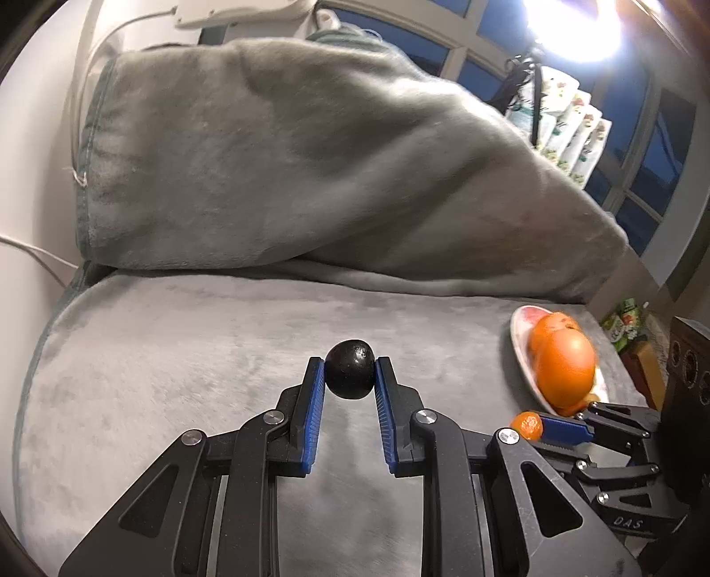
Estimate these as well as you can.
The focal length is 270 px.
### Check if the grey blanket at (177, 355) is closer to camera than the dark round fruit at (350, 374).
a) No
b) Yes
a

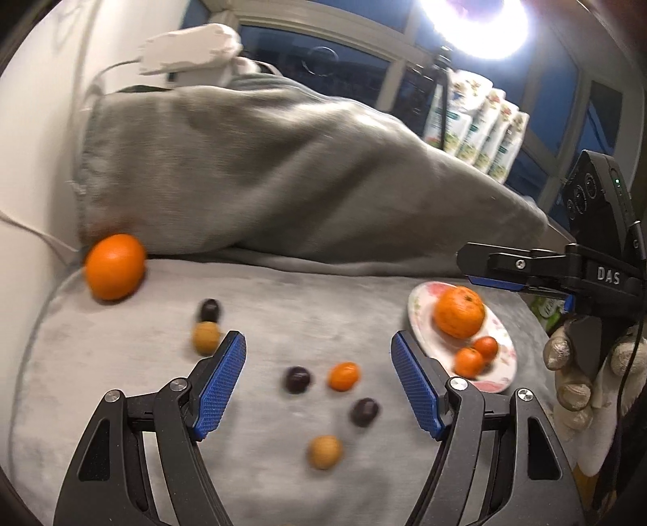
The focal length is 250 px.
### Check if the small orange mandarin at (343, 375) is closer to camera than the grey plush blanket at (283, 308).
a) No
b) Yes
b

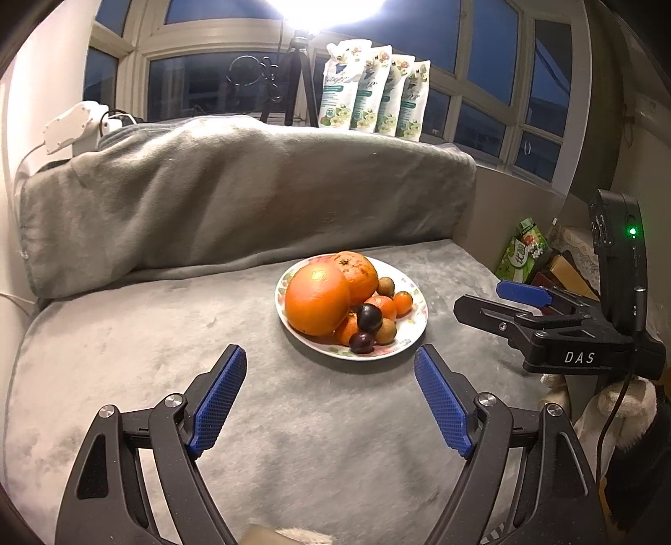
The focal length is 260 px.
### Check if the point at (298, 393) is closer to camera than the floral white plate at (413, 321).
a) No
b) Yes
b

